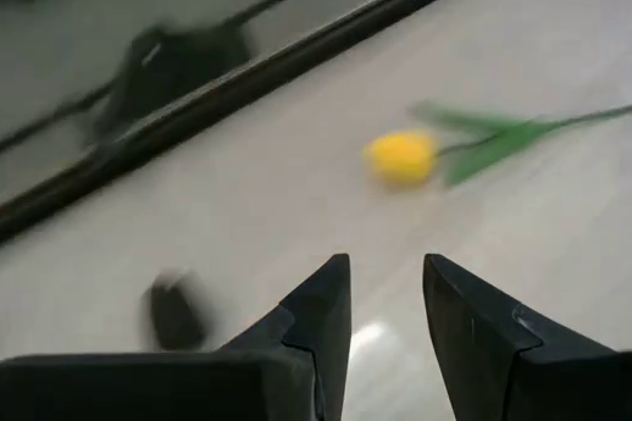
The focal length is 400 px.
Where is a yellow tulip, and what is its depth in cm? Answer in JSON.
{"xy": [402, 156], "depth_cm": 26.9}
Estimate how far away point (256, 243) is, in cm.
27.3
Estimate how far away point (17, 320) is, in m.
0.256
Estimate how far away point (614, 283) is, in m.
0.243
